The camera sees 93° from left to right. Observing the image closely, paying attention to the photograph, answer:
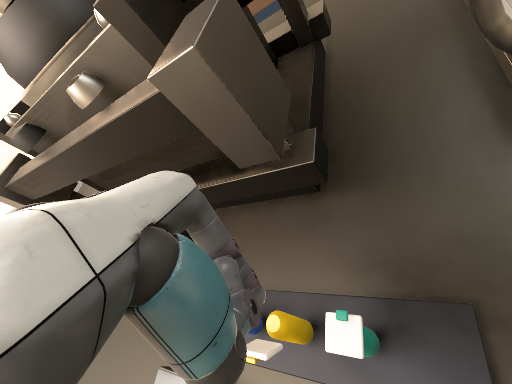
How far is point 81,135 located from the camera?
1.167 feet

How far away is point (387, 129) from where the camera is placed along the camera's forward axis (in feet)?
1.261

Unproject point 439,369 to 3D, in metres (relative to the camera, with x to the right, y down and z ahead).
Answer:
(0.162, 0.157, 0.216)

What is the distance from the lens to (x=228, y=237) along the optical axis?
0.569 ft

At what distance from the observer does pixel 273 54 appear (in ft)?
1.813

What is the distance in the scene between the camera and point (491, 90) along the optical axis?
1.070 feet

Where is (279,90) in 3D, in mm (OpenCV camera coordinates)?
(29, -123, 297)

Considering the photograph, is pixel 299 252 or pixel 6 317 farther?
pixel 299 252

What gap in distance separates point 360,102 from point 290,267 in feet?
1.049

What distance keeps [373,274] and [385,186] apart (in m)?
0.123

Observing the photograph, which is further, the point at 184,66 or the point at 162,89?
the point at 162,89

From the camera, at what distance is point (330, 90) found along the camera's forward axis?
0.509m

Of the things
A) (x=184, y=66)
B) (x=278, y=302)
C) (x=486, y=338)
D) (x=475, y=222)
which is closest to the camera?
(x=184, y=66)

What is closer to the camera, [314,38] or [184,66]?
[184,66]

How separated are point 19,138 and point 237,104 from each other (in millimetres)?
473

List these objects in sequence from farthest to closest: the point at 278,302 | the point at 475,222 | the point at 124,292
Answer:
the point at 278,302, the point at 475,222, the point at 124,292

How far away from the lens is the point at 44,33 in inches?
14.36

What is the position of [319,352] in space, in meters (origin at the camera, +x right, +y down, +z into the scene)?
(0.071, 0.179, 0.273)

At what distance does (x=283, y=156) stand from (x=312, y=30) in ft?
1.179

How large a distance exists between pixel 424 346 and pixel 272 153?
23.6 cm

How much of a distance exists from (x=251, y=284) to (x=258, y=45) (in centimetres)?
24.5

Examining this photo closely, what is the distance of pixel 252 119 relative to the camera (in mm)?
233

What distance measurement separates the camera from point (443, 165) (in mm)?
311
